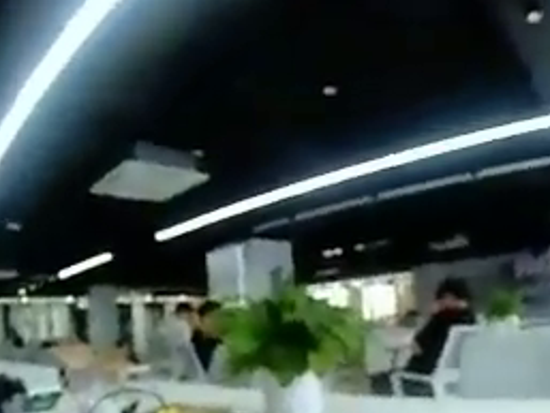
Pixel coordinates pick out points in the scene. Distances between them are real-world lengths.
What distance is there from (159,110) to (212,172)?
1.20 meters

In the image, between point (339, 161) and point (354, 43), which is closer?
point (354, 43)

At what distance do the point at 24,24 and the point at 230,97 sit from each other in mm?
1648

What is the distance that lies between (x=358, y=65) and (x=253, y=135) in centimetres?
121.7

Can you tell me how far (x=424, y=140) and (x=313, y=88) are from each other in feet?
4.47

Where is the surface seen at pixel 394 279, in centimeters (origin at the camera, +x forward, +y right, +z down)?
(521.7, 142.6, 83.0)

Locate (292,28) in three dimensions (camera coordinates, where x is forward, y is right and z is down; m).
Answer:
(2.825, 0.117, -1.175)

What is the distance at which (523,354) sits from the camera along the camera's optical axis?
1067 mm

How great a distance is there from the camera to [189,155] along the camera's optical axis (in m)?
4.19

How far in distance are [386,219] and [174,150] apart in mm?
2702

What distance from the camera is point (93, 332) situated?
5.01m

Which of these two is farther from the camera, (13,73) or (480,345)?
(13,73)

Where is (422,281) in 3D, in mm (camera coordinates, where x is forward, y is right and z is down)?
(5084, 1736, 830)

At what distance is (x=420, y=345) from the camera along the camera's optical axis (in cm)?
285.5

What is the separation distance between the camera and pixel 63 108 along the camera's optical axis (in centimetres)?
324.1

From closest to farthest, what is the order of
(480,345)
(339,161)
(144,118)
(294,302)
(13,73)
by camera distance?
(294,302)
(480,345)
(13,73)
(144,118)
(339,161)

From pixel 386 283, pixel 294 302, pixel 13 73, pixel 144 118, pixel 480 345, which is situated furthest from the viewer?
pixel 386 283

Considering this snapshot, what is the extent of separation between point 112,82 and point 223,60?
81.1cm

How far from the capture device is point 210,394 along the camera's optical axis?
52.57 inches

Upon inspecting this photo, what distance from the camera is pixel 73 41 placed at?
214.8 centimetres

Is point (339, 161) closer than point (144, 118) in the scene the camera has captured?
No

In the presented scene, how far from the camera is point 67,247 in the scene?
5.46m

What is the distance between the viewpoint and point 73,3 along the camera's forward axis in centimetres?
230.0
